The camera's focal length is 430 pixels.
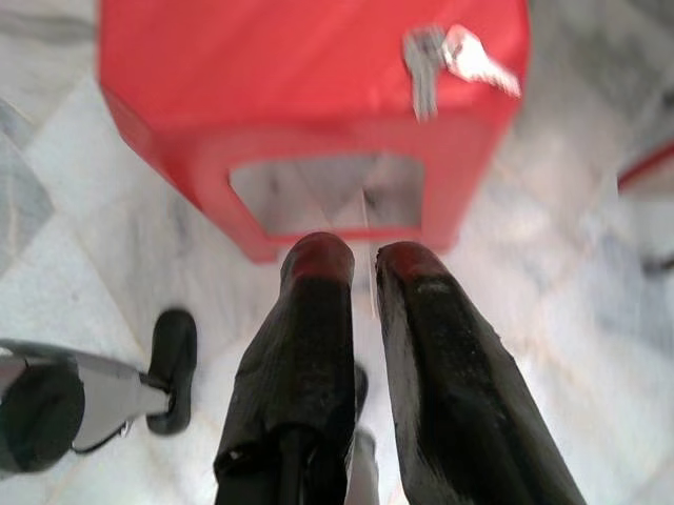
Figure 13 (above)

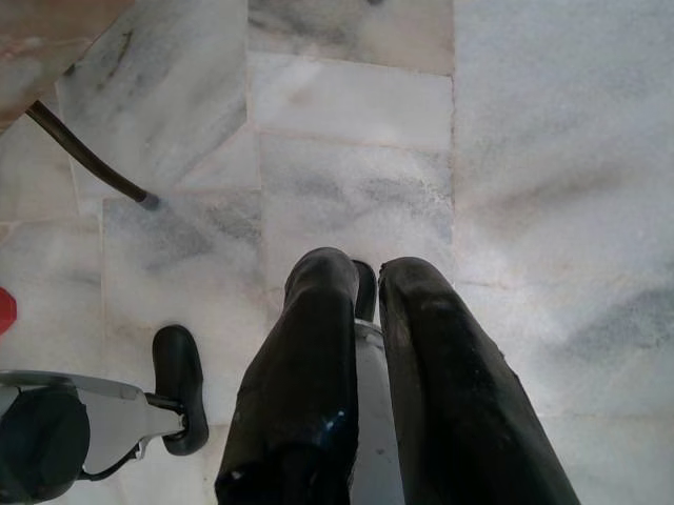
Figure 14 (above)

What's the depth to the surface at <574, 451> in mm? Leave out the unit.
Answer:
607
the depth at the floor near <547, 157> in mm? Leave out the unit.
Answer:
608
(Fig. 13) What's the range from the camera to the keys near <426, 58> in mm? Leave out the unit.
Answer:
244
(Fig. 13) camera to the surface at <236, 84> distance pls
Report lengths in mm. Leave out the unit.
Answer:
263
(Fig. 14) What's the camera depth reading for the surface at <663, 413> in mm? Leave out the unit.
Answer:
592
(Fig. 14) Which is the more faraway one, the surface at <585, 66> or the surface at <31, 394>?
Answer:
surface at <585, 66>
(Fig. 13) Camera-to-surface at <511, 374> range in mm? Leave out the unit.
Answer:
64
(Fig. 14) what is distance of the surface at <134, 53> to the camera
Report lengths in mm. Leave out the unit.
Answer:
680
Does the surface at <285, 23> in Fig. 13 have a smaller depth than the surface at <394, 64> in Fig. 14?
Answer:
Yep.
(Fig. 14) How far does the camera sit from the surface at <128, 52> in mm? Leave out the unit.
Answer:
681
